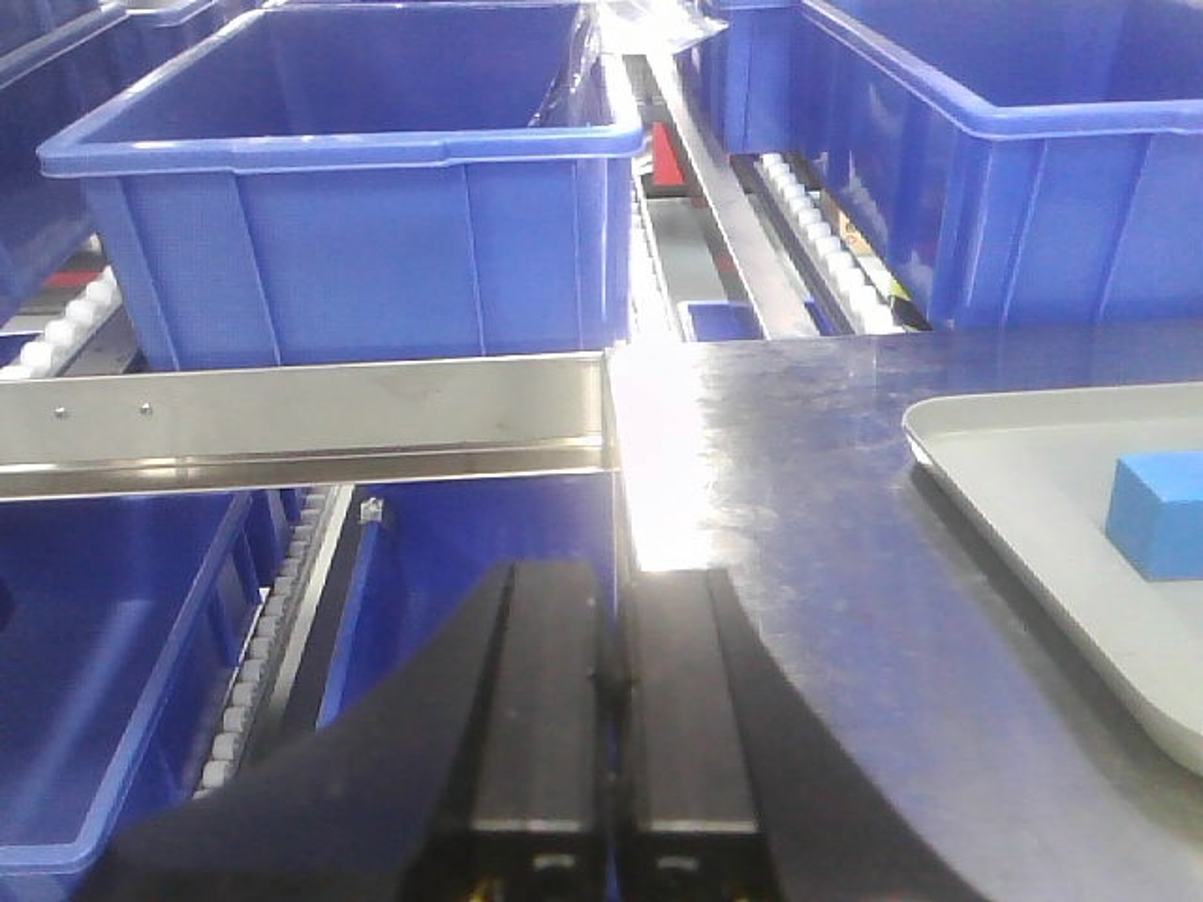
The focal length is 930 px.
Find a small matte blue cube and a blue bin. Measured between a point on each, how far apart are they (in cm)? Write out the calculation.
Small matte blue cube: pixel (1155, 517), depth ≈ 34.2 cm
Blue bin: pixel (373, 207), depth ≈ 56.2 cm
Difference across the image ≈ 37.0 cm
Depth difference = 56.2 - 34.2 = 22.0 cm
Distance = sqrt(difference across the image^2 + depth difference^2) = sqrt(37.0^2 + 22.0^2) = 43.0 cm
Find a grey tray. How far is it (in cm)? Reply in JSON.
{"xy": [1025, 459], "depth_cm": 43.9}
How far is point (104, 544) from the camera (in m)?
1.271
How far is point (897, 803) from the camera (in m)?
0.278
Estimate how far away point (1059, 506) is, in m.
0.401
